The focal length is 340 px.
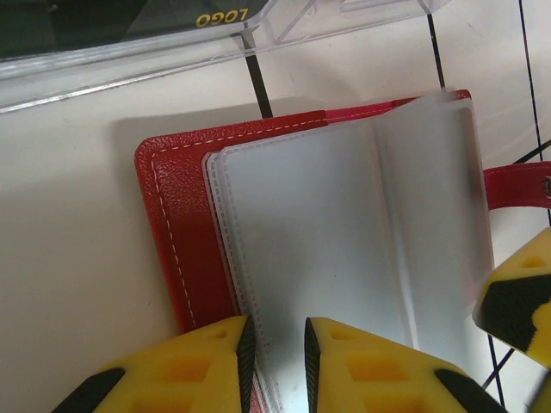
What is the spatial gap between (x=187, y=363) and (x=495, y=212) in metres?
0.183

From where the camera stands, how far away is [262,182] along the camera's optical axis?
91 mm

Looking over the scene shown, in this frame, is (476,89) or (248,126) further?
(476,89)

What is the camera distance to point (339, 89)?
121mm

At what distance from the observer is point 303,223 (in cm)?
10.0

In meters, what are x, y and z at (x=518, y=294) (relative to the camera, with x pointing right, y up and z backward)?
(0.063, -0.022, -0.086)

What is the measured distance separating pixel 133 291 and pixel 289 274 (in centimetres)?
4.1

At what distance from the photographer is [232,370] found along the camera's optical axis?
66 millimetres

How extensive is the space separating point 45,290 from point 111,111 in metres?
0.043

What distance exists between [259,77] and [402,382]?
0.284 ft

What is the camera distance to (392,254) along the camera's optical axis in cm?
12.5

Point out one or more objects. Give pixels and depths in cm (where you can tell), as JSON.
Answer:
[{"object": "clear plastic box", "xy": [216, 44]}, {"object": "red card holder", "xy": [185, 224], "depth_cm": 8.1}]

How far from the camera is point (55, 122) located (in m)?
0.074

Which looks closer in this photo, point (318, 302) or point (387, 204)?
point (318, 302)

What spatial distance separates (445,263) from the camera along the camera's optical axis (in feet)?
0.469

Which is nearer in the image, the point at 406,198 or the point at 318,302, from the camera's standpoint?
the point at 318,302

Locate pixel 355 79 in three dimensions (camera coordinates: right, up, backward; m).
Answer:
(0.030, 0.048, -0.125)

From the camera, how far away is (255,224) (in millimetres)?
90
